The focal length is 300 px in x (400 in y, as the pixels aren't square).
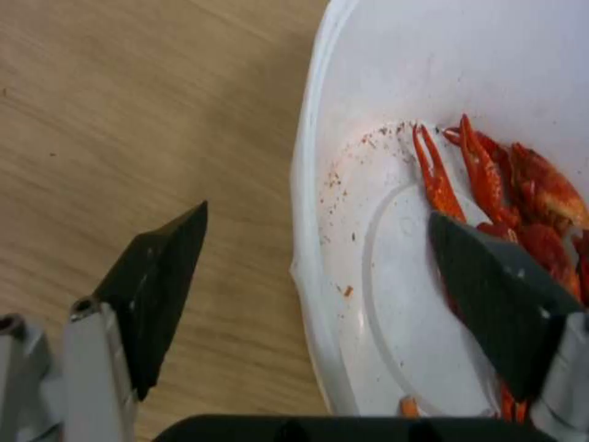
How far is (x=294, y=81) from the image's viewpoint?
0.771 ft

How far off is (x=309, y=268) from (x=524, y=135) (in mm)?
196

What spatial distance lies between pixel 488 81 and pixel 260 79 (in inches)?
6.26

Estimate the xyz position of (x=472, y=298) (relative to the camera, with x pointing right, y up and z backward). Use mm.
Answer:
(63, -20, -104)

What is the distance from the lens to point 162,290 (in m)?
0.094

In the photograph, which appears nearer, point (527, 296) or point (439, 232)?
point (527, 296)

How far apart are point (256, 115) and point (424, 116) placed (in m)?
0.121

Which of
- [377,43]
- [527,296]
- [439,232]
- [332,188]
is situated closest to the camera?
[527,296]

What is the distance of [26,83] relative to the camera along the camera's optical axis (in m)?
0.193

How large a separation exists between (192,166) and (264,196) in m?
0.050

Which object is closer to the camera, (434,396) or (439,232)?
(439,232)

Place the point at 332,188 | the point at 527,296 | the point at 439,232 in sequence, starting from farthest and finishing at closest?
the point at 332,188, the point at 439,232, the point at 527,296

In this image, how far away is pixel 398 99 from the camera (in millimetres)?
200

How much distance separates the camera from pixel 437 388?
17.6 cm

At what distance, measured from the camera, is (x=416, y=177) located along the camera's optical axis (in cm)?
21.0

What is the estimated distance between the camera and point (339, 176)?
197 millimetres

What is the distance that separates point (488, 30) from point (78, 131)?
0.862 ft

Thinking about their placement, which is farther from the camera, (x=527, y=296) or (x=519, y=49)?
(x=519, y=49)

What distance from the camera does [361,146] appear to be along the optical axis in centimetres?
20.4

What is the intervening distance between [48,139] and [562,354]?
255 mm

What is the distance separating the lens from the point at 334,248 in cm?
18.7

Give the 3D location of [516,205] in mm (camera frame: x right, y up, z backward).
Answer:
(152, 9, -202)

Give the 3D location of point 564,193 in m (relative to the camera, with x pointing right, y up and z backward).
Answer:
(0.174, 0.014, -0.190)
